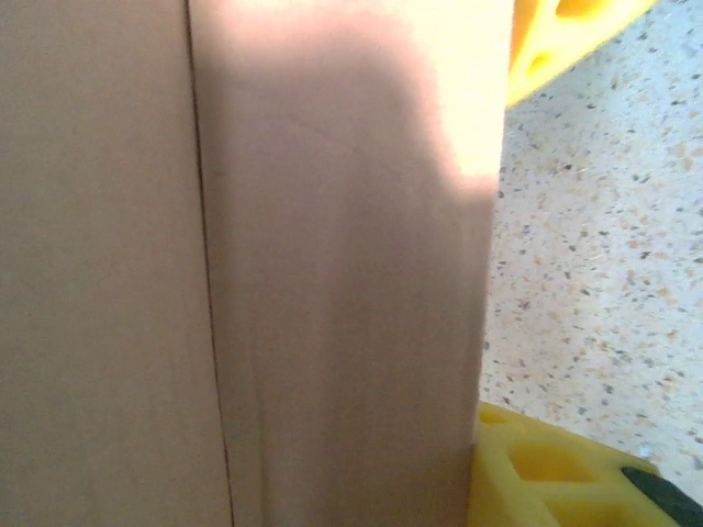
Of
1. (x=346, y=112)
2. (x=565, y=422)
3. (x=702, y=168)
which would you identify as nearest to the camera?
(x=346, y=112)

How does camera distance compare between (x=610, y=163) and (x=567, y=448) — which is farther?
(x=610, y=163)

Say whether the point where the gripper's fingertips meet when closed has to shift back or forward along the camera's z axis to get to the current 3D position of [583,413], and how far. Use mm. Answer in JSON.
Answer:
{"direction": "forward", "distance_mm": 59}

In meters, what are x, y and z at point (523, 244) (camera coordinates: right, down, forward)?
(0.068, -0.007, 0.168)

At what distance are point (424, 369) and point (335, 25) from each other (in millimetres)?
45

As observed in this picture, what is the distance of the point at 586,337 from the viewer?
0.498 ft

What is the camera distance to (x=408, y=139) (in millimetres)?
53

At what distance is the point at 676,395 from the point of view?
0.134 meters

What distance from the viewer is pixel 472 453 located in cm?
6.7

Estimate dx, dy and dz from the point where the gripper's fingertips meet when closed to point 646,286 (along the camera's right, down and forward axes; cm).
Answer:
(9.6, -2.7, 4.6)

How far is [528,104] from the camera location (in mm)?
168

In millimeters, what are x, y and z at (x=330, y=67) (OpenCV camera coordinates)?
(-2, -23, 49)

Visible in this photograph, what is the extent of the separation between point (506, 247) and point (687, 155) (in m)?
0.065

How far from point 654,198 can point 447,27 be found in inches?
4.89

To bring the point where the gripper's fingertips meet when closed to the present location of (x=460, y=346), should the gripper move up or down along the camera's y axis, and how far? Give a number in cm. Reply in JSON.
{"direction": "up", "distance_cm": 2.3}

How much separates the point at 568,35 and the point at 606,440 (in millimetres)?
132

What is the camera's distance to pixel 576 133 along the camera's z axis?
15.5 cm

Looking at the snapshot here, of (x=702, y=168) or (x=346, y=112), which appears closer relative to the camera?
(x=346, y=112)

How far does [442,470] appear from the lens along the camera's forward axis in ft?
0.212

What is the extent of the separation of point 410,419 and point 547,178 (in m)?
0.133

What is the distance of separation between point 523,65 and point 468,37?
0.134 feet

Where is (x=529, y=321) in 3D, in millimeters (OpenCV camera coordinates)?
(69, 23, 166)

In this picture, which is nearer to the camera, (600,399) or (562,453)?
(562,453)

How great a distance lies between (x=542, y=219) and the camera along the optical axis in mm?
163

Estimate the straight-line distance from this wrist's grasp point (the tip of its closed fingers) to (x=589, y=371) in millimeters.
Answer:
101

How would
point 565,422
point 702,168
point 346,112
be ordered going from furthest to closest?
point 565,422 > point 702,168 > point 346,112

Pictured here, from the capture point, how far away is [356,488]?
0.063 m
